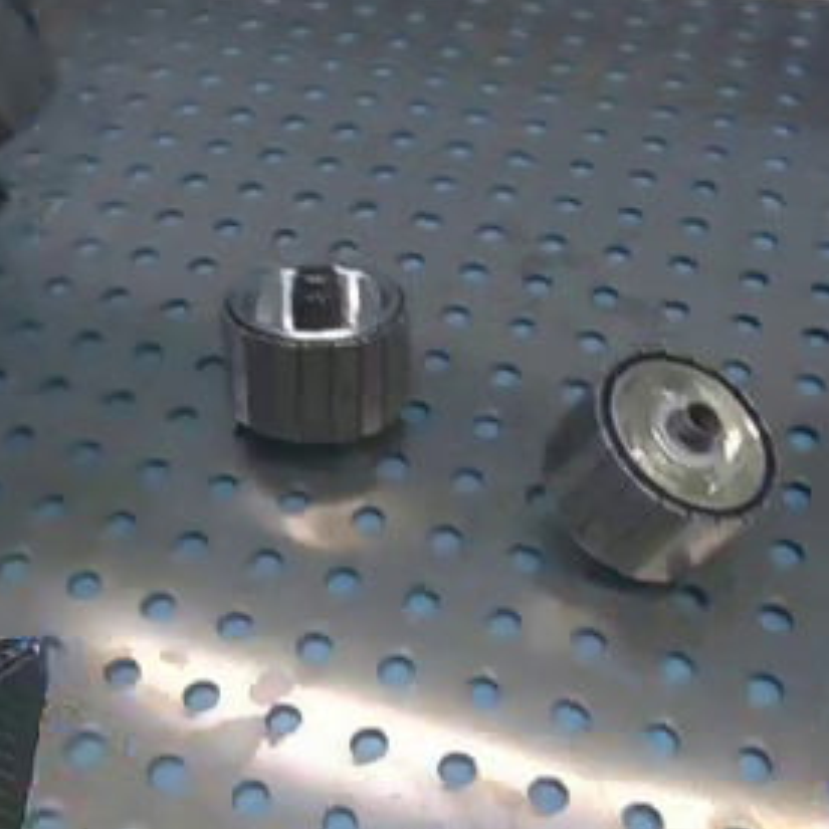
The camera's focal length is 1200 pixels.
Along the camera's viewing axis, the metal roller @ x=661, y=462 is 21.2 centimeters out.
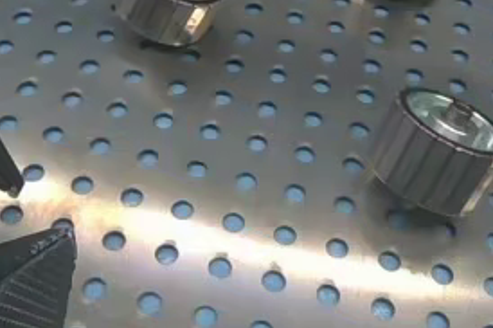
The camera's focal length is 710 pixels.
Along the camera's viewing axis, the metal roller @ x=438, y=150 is 20.0 centimeters out.
